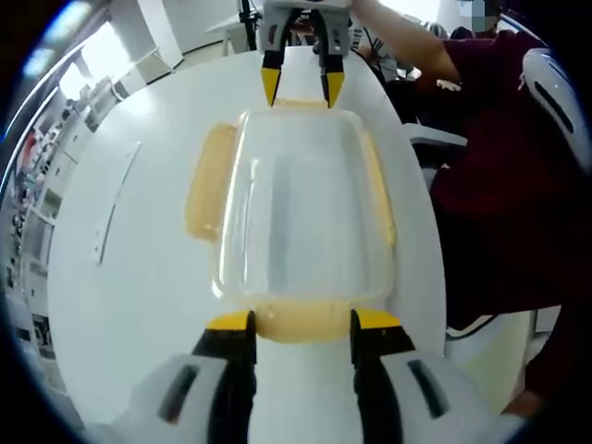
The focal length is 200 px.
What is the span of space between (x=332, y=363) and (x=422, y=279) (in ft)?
0.48

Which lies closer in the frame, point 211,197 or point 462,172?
point 211,197

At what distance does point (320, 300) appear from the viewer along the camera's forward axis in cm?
16.7

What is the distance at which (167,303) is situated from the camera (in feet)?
0.65

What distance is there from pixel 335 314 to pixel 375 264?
0.324 ft

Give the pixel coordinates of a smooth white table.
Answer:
[129,278]

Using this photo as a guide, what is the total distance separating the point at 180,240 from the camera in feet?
0.76

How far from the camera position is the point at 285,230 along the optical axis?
0.20 m

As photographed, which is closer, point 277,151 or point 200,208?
point 200,208

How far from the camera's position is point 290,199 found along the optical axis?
21.2 centimetres

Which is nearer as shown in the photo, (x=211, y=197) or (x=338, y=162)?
(x=211, y=197)

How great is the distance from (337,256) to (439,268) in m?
0.15

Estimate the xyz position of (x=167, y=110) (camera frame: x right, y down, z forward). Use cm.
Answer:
(-35.3, -29.5, 36.8)

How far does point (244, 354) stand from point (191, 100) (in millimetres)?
535

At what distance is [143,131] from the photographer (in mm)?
347

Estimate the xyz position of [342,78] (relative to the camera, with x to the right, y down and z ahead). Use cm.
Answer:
(4.8, -16.0, 17.2)

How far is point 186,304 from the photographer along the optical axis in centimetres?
20.0

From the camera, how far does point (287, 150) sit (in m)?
0.24
